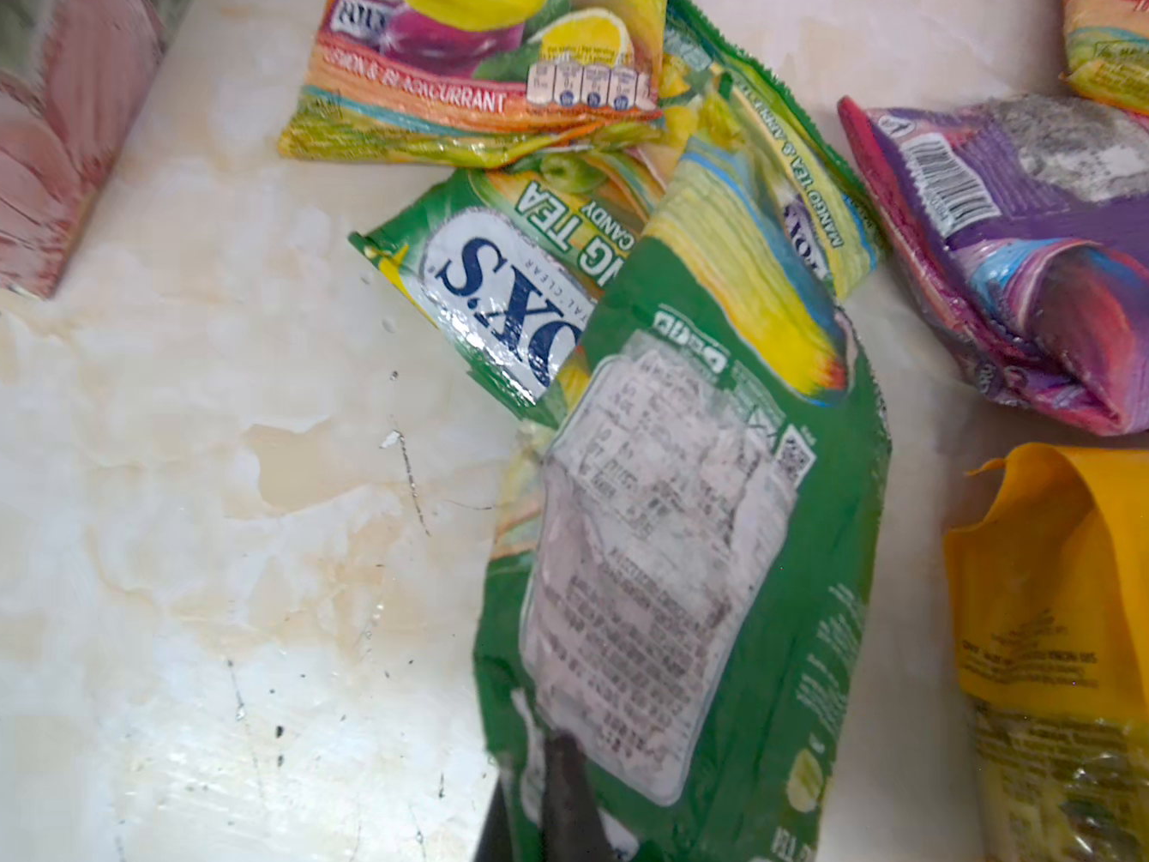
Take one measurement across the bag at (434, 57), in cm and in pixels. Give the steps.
True size ≈ 11.7 cm
Endpoints: (311, 57), (660, 57)
Size in pixels = 660 − 311 = 349 px
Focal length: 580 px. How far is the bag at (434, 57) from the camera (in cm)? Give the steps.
Depth = focal length × true size ÷ size in pixels = 580 × 11.7 ÷ 349 = 19.4 cm
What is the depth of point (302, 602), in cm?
18.7
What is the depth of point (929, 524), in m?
0.197
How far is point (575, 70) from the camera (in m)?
0.176
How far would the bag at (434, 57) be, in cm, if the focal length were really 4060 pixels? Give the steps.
Depth = focal length × true size ÷ size in pixels = 4060 × 11.7 ÷ 349 = 136.1 cm
